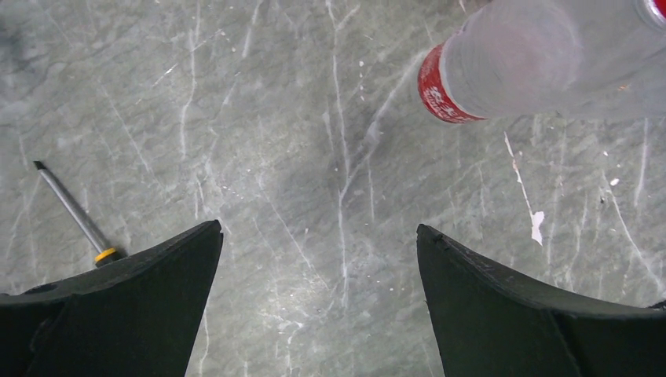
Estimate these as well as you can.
Question: Find the distance between pixel (315, 356) and the camera.
1: 330 millimetres
2: 586 millimetres
3: 105 millimetres
4: 186 millimetres
Answer: 1

Question: Depth of pixel (44, 156) from the viewer?
1: 168 millimetres
2: 298 millimetres
Answer: 2

Question: Depth estimate for pixel (236, 191), please.
1: 307 millimetres
2: 155 millimetres
Answer: 1

Question: Estimate how far pixel (44, 156) lies from pixel (194, 336) in the physical scene.
1: 903 millimetres
2: 284 millimetres
3: 506 millimetres
Answer: 2

Question: What's the distance to pixel (217, 353) from the camera position?
1: 596 millimetres
2: 1092 millimetres
3: 326 millimetres
4: 178 millimetres
Answer: 3

